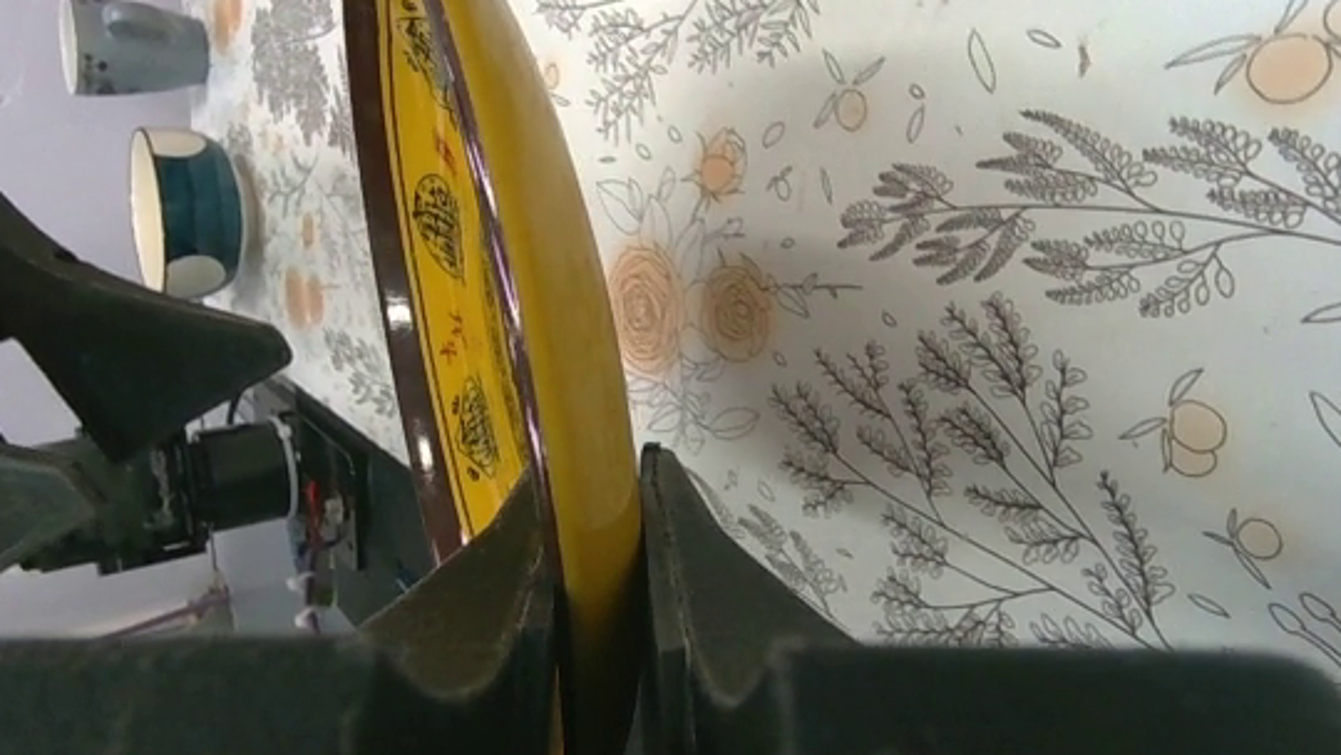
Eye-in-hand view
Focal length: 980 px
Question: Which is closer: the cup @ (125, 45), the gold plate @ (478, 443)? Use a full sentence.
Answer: Between the cup @ (125, 45) and the gold plate @ (478, 443), the one more in the foreground is the gold plate.

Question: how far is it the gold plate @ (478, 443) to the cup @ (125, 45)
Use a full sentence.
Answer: A straight line from the gold plate @ (478, 443) to the cup @ (125, 45) would be 58.9 cm long.

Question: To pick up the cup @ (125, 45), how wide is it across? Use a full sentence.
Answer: Side to side, the width of the cup @ (125, 45) is about 6.0 cm.

